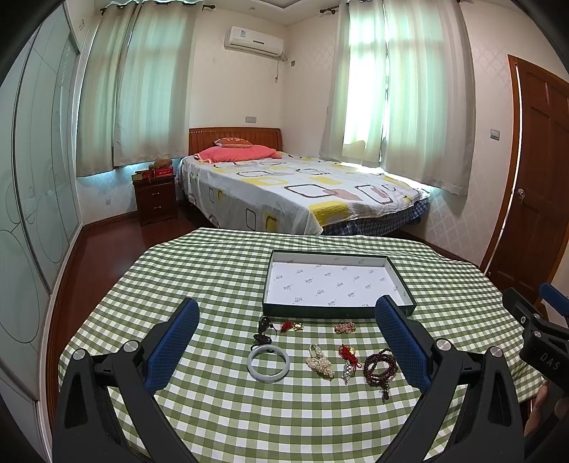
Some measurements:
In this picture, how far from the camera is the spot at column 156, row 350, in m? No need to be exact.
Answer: About 0.07m.
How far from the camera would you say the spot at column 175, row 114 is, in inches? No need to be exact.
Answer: About 75in.
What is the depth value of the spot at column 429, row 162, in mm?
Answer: About 1467mm.
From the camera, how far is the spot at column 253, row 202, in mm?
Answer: About 1084mm.
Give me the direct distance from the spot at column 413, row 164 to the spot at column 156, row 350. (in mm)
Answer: About 2012mm.
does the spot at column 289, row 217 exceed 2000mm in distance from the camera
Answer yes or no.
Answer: No.
